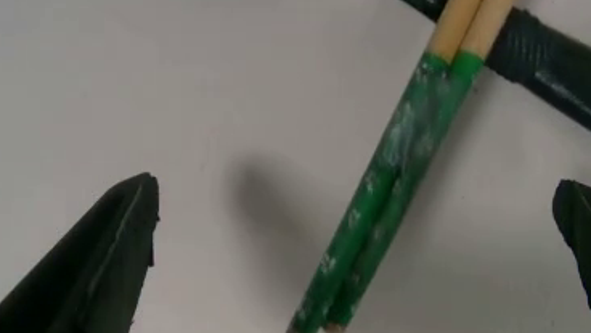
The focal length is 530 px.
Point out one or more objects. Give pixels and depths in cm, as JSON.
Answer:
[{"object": "black spoon", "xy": [580, 79], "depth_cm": 13.7}]

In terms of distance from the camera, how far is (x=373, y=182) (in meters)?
0.132

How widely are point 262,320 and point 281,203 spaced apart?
1.67 inches

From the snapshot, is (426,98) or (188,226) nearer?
(426,98)

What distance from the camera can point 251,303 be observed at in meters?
0.183

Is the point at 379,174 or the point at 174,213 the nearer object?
the point at 379,174

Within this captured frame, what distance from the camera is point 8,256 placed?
0.193 meters

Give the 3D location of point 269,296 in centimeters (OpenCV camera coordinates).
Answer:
(-0.9, 4.6, 18.3)

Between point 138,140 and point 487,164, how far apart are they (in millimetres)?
119

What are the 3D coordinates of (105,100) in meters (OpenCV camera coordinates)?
(-0.067, -0.023, 0.190)

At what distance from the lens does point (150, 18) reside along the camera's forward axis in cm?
18.3

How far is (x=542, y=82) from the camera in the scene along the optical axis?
13.9cm

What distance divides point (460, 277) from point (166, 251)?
10.2 centimetres

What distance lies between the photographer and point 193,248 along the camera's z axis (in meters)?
0.186

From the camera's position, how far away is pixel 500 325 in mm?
170

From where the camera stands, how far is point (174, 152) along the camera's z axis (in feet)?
0.610

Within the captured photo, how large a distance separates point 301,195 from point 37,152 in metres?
0.097

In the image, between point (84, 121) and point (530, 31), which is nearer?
point (530, 31)
